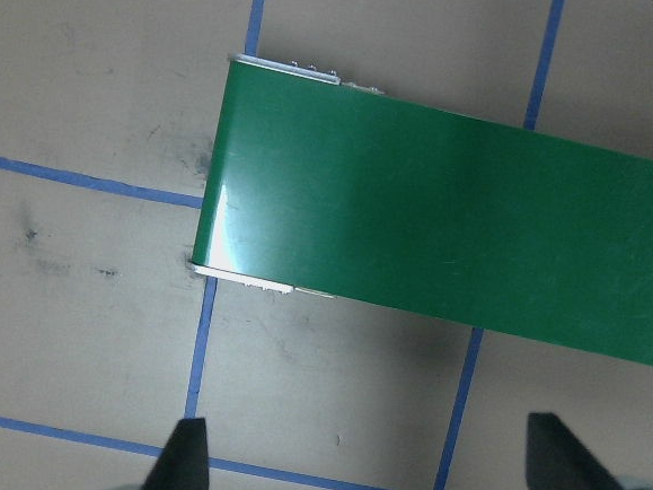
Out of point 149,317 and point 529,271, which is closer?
point 529,271

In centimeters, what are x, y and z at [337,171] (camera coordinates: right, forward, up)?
(0.8, 38.0, 5.4)

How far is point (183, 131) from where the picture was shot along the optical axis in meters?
0.44

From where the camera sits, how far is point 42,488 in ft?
1.63

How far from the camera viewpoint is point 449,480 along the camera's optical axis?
493mm

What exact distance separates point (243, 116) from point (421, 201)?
143 mm

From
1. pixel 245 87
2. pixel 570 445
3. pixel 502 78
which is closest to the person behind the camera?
pixel 570 445

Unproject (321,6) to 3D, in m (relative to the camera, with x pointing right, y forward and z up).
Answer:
(-0.004, 0.428, 0.198)

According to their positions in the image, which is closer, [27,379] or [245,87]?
[245,87]

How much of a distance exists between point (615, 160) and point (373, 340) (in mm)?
242

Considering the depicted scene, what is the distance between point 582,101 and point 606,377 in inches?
9.78

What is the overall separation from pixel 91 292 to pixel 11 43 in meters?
0.22

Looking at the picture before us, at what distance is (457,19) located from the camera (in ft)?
1.41

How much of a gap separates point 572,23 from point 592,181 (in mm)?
145

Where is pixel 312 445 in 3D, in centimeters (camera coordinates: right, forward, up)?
(-1.3, 48.8, -18.6)

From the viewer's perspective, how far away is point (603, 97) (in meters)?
0.44

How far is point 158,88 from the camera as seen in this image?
1.439 feet

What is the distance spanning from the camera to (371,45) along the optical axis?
43.3 cm

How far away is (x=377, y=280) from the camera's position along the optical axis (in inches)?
15.30

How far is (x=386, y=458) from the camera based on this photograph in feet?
1.61

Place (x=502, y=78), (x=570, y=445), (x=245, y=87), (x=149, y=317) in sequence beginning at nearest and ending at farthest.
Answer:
(x=570, y=445), (x=245, y=87), (x=502, y=78), (x=149, y=317)

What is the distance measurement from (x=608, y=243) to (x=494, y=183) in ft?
0.32
